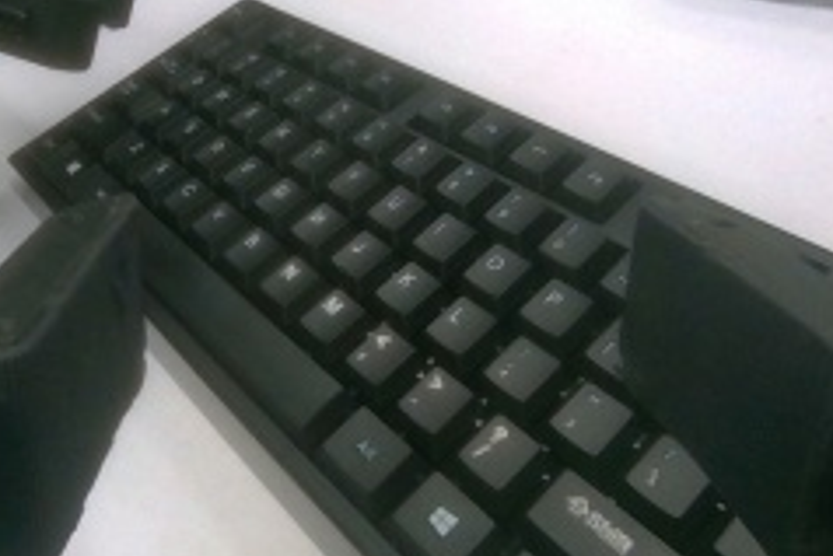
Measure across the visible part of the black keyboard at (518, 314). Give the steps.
Physical size: about 12.4 cm
Opposite edges: (313, 499), (664, 184)
Apparent size = sqrt((664 - 313)^2 + (499 - 184)^2) = 472 px
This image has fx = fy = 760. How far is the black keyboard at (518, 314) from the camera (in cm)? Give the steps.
Depth = focal length * physical size / apparent size = 760 * 12.4 / 472 = 20.0 cm
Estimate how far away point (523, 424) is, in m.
0.172
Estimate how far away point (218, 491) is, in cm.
19.6
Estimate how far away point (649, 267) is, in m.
0.095
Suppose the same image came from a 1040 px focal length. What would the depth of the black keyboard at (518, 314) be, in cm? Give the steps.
Depth = focal length * physical size / apparent size = 1040 * 12.4 / 472 = 27.3 cm
